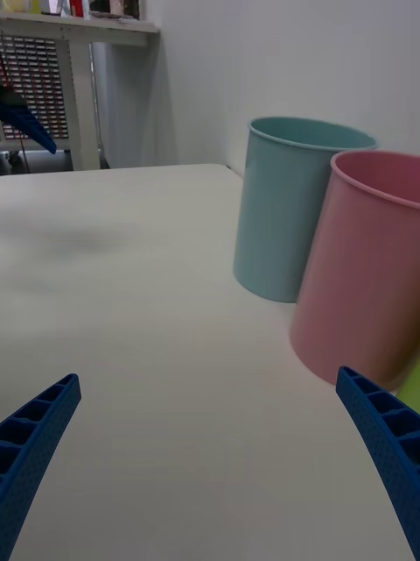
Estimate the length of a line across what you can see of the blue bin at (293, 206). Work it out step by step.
Physical size ≈ 26.0 cm
Edge pixels: (237, 280), (320, 121)
Size in pixels = √((320 − 237)² + (280 − 121)²) = 179 px
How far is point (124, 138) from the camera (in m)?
2.156
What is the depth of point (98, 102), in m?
2.818
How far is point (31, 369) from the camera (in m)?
0.372
